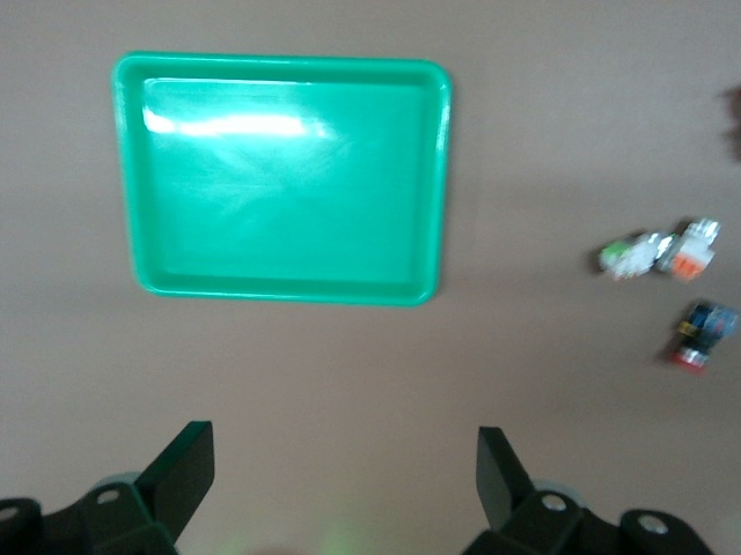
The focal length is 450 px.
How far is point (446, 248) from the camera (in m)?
0.51
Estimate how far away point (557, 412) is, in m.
0.56
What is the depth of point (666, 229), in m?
0.50
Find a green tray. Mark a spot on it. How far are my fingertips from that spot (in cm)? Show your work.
Where the fingertips would meet: at (346, 451), depth: about 16.4 cm
Green tray: at (284, 178), depth: about 48.6 cm
Forward = object depth - fingertip depth = 48.6 - 16.4 = 32.2 cm
Right of the fingertips: about -8.7 cm
Down from the fingertips: about -17.5 cm
Distance = sqrt(forward^2 + right^2 + down^2) = sqrt(32.2^2 + (-8.7)^2 + (-17.5)^2) = 37.7 cm
